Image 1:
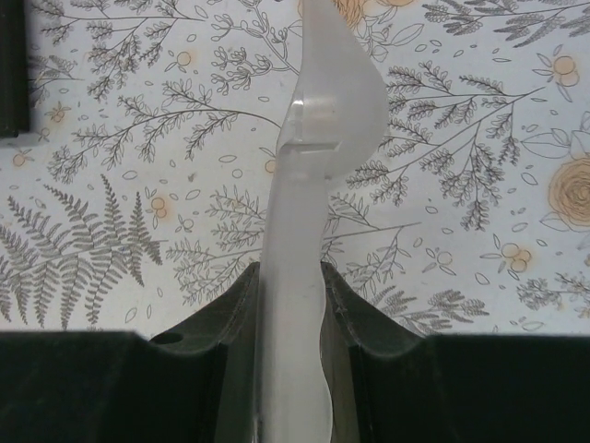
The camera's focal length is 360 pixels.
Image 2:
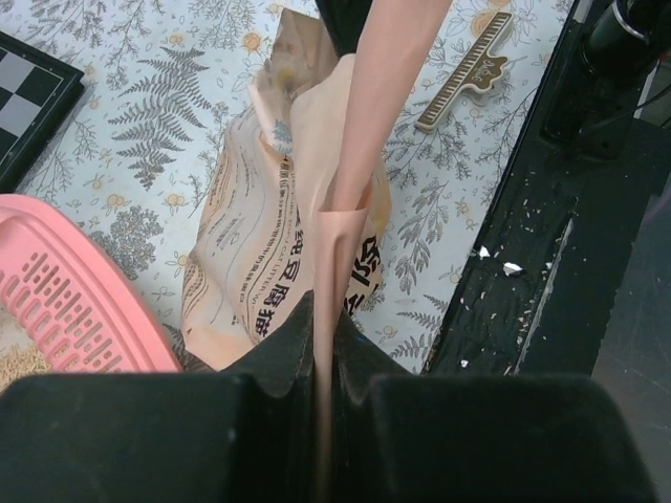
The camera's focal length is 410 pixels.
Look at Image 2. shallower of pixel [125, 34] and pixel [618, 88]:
Pixel [618, 88]
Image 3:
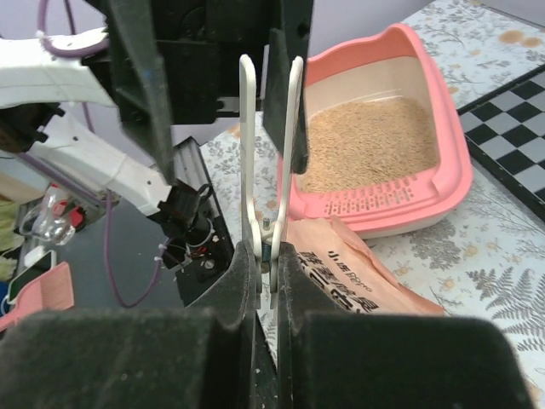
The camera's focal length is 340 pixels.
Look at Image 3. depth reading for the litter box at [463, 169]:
43.7 centimetres
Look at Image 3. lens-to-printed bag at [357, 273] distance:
37.8 centimetres
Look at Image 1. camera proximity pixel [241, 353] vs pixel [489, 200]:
Pixel [241, 353]
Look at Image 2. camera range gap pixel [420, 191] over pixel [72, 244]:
7.8 centimetres
